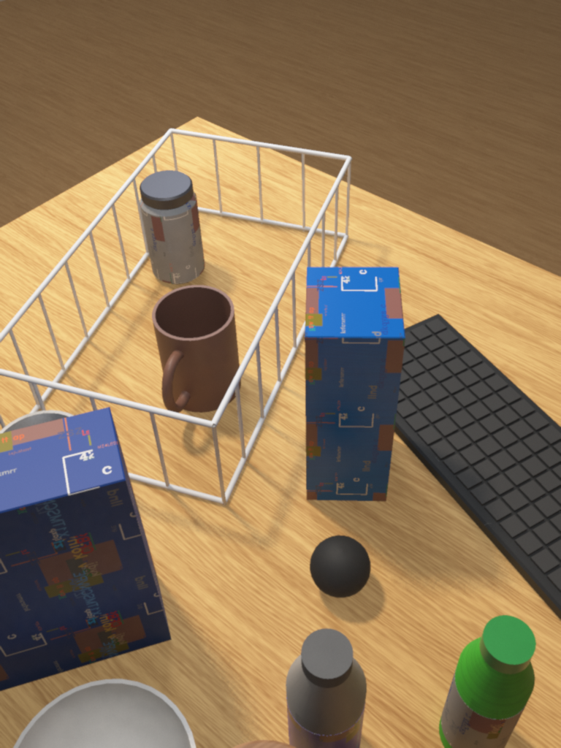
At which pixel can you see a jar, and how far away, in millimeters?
(172,226), 855 millimeters

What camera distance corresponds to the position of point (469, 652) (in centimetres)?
49.0

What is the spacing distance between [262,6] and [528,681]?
138.22 inches

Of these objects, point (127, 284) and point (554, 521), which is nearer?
point (554, 521)

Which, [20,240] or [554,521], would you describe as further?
[20,240]

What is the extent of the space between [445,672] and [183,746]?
20.0 cm

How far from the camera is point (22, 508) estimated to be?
0.460m

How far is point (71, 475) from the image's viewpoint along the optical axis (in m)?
0.474

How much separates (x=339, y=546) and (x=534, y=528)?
17.2 cm

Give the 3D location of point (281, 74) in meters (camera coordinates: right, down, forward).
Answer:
(0.004, -1.142, 3.052)

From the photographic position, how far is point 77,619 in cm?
56.2

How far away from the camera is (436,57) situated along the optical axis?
311.4 centimetres

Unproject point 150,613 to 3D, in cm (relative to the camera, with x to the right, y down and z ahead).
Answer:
(-9.6, 17.6, 58.7)

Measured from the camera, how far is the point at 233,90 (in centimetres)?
297.6

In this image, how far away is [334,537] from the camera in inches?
24.99

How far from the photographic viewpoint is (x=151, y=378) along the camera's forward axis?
32.26 inches

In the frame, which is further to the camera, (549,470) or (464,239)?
(464,239)

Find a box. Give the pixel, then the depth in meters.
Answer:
(351, 380), 0.594 meters

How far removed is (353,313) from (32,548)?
269mm
